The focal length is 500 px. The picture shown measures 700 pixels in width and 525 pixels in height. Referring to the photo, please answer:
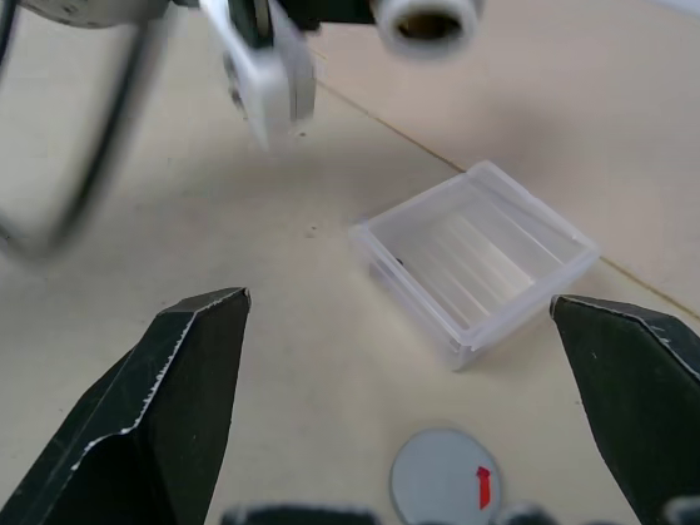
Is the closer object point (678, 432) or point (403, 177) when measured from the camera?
point (678, 432)

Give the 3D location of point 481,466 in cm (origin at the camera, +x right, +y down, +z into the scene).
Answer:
(5.6, 8.7, 21.1)

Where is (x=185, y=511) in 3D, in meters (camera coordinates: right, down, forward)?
(-0.022, 0.034, 0.068)

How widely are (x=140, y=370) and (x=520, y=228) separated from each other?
0.253 meters

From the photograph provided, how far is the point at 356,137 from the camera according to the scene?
360 mm

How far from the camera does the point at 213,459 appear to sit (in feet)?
0.260

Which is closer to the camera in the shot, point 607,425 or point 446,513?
point 607,425

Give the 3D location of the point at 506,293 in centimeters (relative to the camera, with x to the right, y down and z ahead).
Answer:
(8.4, 1.7, 26.6)

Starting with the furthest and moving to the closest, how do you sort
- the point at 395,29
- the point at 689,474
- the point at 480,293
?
the point at 480,293 > the point at 395,29 > the point at 689,474

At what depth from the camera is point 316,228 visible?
30.4 cm

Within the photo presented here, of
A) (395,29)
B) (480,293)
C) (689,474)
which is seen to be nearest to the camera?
(689,474)

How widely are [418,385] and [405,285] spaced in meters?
0.050

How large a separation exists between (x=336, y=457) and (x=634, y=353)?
16.4 cm

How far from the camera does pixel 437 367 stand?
0.806 ft

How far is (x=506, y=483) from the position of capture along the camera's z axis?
0.207 m

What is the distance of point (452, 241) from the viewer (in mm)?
289

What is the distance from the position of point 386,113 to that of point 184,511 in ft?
1.107

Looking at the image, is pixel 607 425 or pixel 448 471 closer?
pixel 607 425

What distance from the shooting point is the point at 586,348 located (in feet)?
0.295

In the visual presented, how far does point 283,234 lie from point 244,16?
14.8cm

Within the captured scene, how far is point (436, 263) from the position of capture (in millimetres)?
277

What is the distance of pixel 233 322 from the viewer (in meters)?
0.095

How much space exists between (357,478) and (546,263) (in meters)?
0.151
